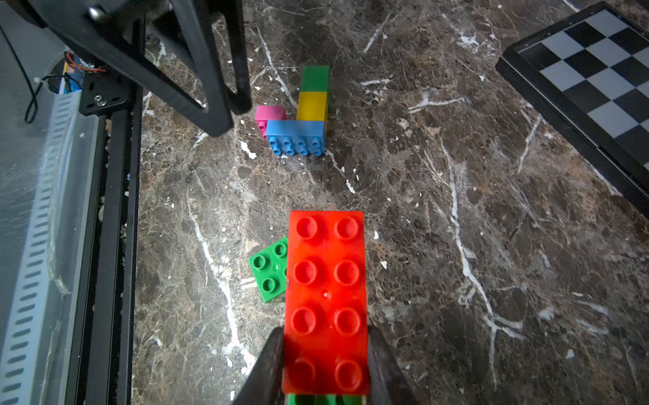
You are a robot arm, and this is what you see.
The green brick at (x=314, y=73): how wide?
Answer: 1.3 inches
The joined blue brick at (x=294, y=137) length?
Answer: 2.5 inches
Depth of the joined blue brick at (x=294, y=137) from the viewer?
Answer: 9.8 inches
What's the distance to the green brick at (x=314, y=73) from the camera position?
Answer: 10.7 inches
